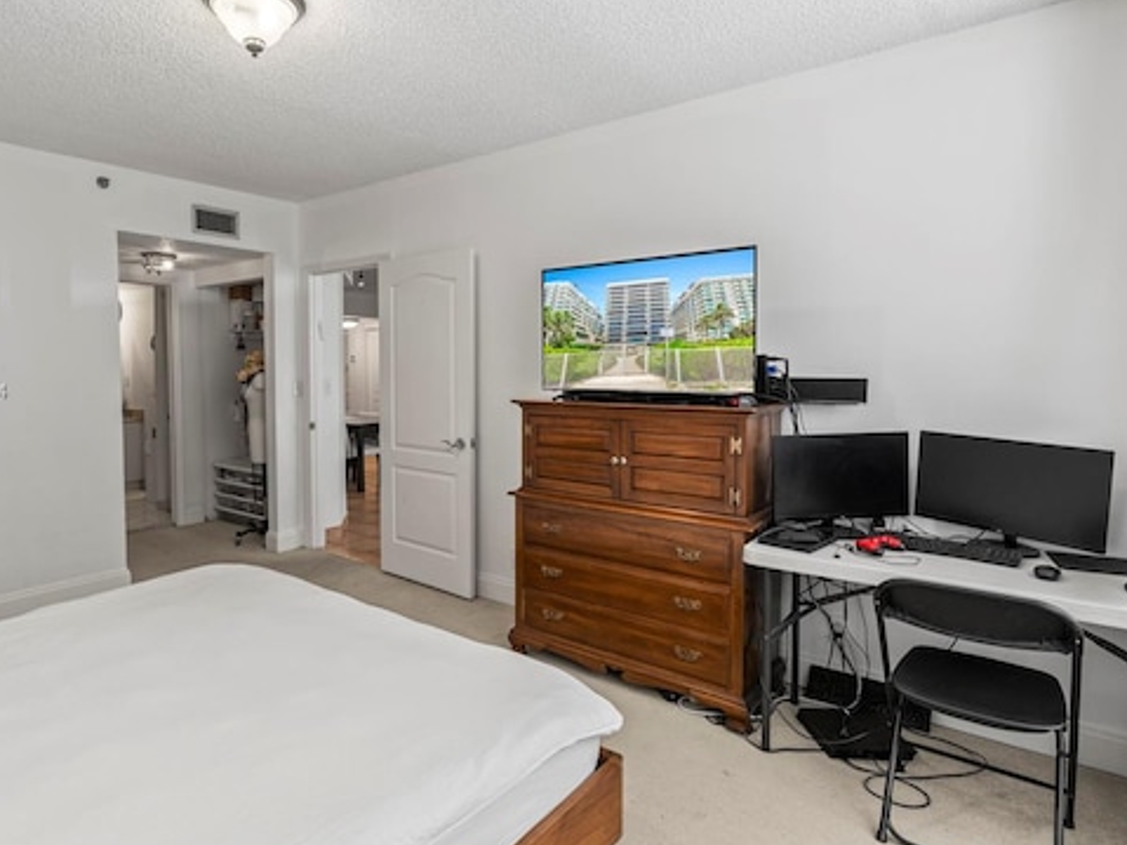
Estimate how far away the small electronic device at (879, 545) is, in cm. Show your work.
Edge pixels: (855, 548), (903, 543)
Actual span ≈ 17.0 cm
Span in the image = √((903 - 855)² + (548 - 543)²) = 48 px
Focal length ≈ 710 px
Depth = focal length × actual span / span in the image = 710 × 17.0 / 48 = 251.5 cm
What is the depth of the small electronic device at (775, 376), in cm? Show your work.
Edge pixels: (772, 355), (773, 402)
Actual span ≈ 19.2 cm
Span in the image = √((773 - 772)² + (402 - 355)²) = 47 px
Depth = focal length × actual span / span in the image = 710 × 19.2 / 47 = 290.0 cm
